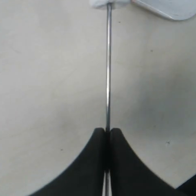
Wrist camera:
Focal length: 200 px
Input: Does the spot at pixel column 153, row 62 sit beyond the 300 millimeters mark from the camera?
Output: No.
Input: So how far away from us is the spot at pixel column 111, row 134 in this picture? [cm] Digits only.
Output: 10.6
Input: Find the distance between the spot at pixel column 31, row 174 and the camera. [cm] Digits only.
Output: 16.7
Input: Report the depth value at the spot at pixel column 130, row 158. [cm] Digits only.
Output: 8.4
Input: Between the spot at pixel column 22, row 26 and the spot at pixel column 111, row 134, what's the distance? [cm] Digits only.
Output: 10.7
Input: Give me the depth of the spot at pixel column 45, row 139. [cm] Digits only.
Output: 16.7
